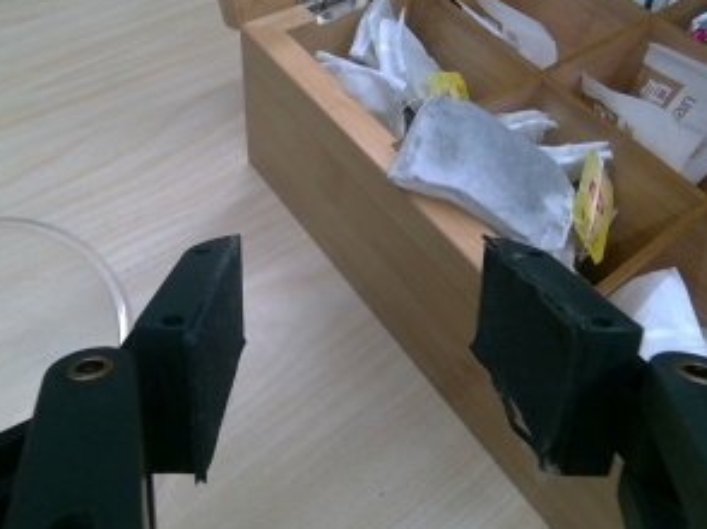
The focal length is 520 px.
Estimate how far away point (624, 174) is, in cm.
17.8
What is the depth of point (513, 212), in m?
0.147
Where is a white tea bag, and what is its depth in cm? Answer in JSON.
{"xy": [470, 162], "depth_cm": 14.9}
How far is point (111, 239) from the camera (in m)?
0.228
